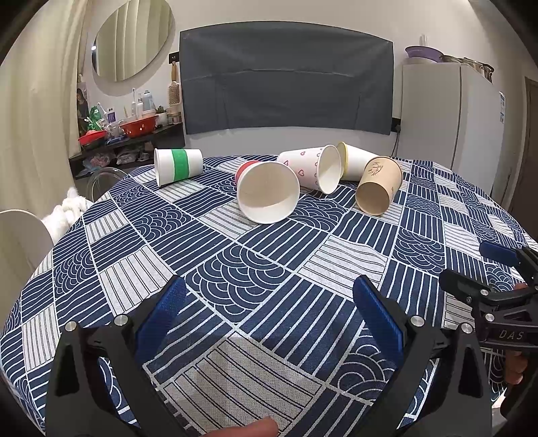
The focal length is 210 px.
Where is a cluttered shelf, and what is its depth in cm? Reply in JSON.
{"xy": [124, 131], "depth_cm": 66.1}
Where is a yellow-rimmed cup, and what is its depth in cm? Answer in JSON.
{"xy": [358, 163], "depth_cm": 32.3}
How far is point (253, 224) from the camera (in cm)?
24.8
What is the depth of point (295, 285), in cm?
16.9
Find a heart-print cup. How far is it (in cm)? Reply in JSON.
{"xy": [313, 168], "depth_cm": 27.6}
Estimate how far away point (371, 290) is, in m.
0.090
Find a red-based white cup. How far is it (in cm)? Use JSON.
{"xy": [267, 192], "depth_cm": 25.3}
